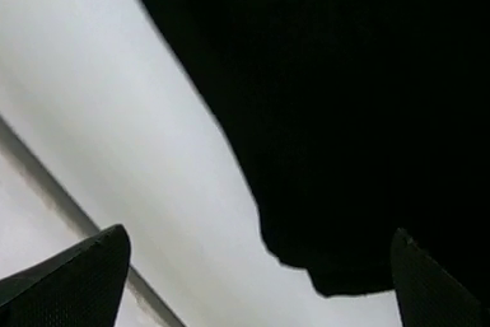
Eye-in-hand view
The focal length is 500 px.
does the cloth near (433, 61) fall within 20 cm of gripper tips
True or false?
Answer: True
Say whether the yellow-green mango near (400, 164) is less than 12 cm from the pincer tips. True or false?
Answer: I can't answer that: there isn't a yellow-green mango in the photo.
